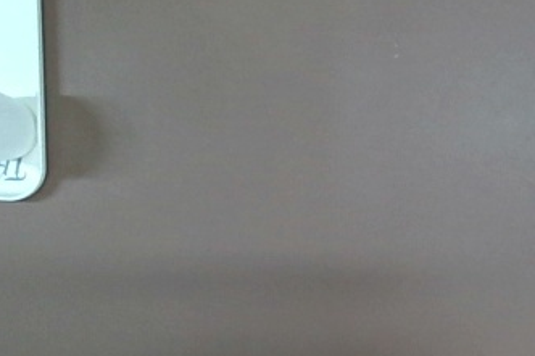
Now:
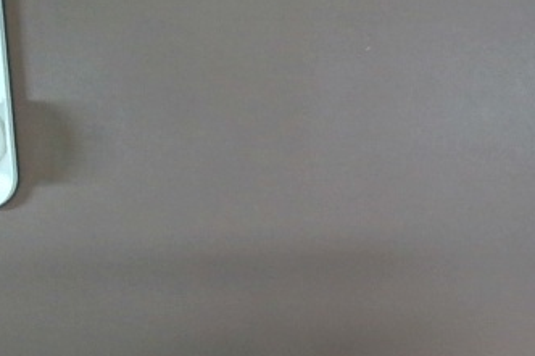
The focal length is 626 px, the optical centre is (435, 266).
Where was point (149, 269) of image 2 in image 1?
[170, 265]
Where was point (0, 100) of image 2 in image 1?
[34, 94]
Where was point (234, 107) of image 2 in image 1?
[262, 108]
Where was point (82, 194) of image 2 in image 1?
[109, 188]
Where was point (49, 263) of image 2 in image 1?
[71, 256]
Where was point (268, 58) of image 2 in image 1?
[298, 62]
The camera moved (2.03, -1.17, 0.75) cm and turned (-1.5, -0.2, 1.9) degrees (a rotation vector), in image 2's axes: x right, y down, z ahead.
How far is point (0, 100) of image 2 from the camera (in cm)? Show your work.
Same point in image 1: (34, 94)
Lens distortion: too large to triangulate
Depth: about 55.9 cm
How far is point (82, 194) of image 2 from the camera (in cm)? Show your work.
Same point in image 1: (109, 188)
Lens distortion: small
Without the rotation = (109, 188) rotated by (1.5, 0.2, -1.9) degrees = (108, 182)
Parallax in x = 108 - 82 = 26 px
Pixels from centre = 108 - 435 = -327 px
Depth = (focal length * move right - pixels from centre * move ahead) / parallax = (626 * 2.03 - (-327) * 0.75) / 26 = (1270.78 - (-245.25)) / 26 = 1516.03 / 26 = 58.3 cm
